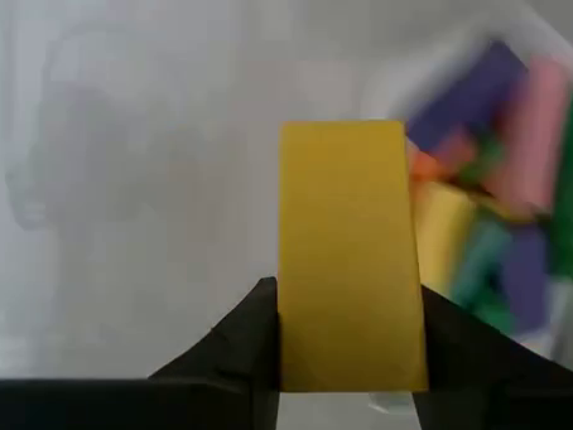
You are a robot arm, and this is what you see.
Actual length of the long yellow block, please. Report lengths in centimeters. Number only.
5.8
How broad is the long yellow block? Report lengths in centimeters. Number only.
2.9
